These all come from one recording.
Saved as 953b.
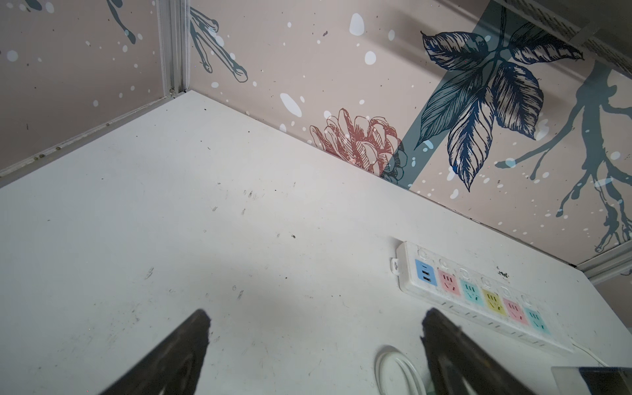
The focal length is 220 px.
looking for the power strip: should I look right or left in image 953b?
right
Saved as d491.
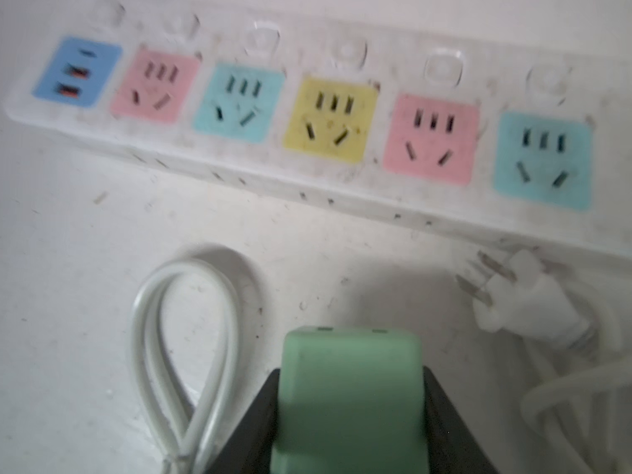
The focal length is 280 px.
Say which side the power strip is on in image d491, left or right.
right
